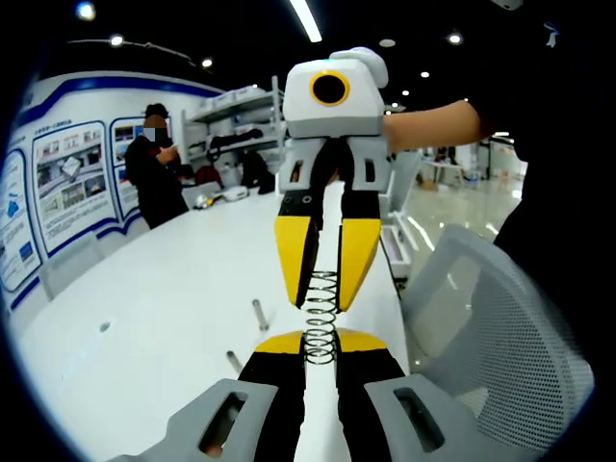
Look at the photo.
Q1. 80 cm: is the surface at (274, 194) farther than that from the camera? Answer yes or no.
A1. Yes

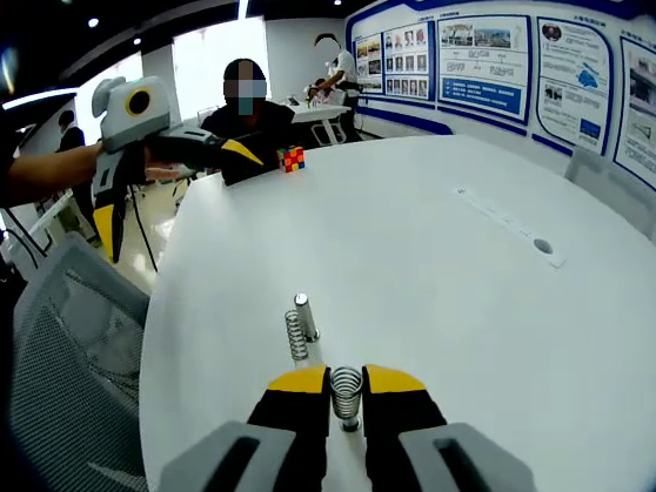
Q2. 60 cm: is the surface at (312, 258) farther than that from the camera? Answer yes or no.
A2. No

